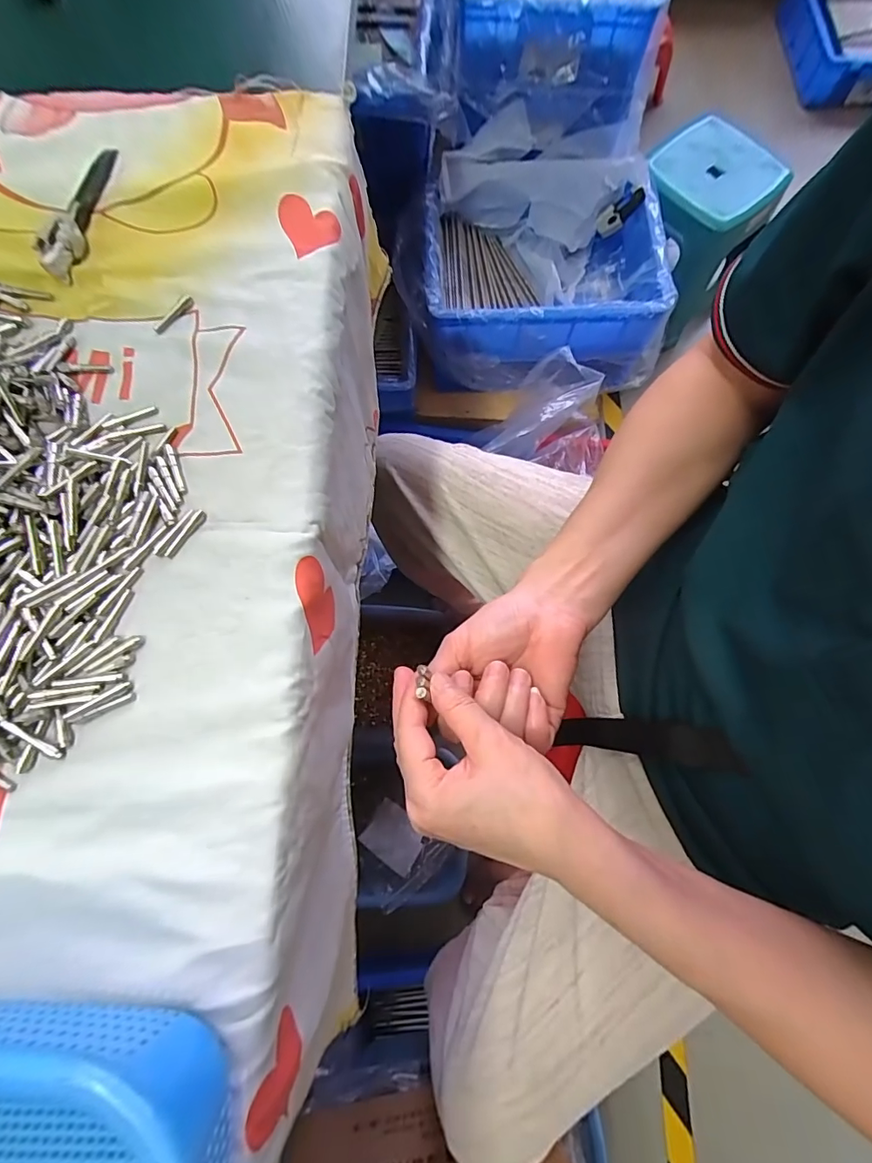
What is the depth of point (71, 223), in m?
0.291
